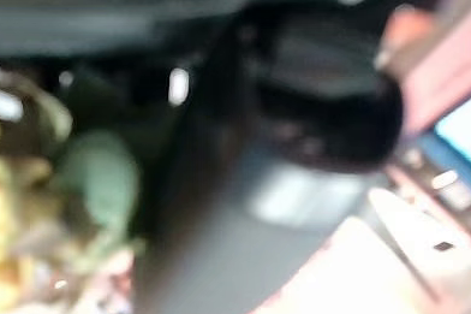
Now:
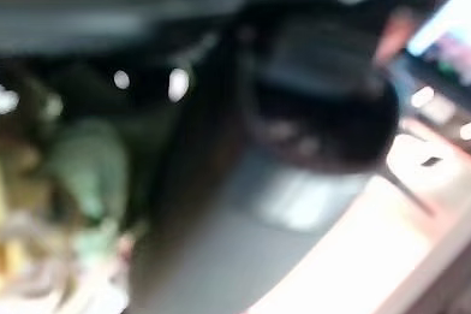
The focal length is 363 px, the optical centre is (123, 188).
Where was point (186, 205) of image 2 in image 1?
on the gripper
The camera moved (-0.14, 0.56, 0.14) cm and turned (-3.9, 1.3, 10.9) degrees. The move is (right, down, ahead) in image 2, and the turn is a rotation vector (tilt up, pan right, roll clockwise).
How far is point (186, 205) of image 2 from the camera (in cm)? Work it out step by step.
Same point in image 1: it moves with the camera, so can't triangulate
Estimated depth ≈ 7.7 cm
